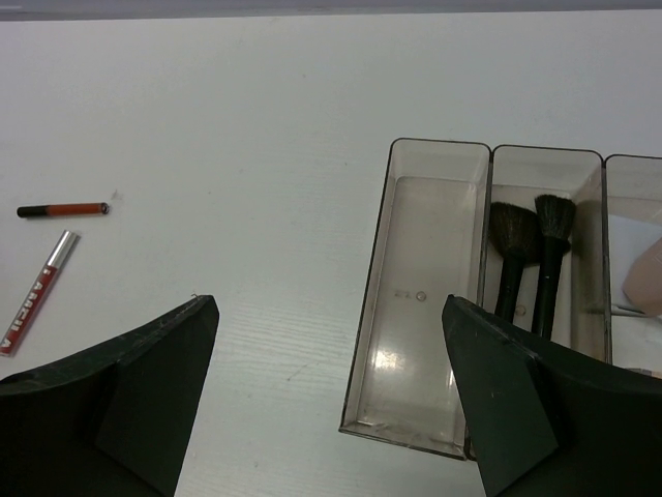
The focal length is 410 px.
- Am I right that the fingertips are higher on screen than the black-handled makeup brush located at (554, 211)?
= No.
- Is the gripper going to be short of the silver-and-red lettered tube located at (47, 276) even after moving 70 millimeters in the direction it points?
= Yes.
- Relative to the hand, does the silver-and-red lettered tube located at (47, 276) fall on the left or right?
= left
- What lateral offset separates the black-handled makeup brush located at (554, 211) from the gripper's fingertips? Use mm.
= 184 to the right
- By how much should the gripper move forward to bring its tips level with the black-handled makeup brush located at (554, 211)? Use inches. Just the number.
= 6.1
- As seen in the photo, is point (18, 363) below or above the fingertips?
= Below.
